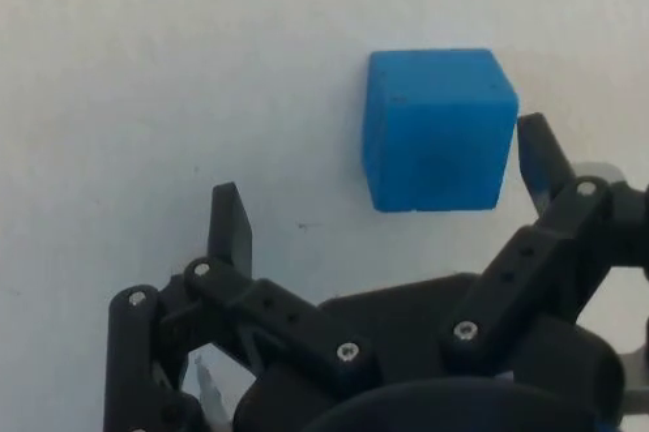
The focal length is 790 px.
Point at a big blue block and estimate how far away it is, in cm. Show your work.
Pixel: (439, 129)
Endpoints: (440, 50), (440, 210)
Span in pixels = 210 − 50 = 160 px
Physical span ≈ 6.3 cm
Distance from the camera = focal length × physical span ÷ span in pixels = 790 × 6.3 ÷ 160 = 31.1 cm
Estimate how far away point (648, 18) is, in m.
0.32
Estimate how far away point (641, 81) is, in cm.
33.4
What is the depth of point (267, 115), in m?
0.34
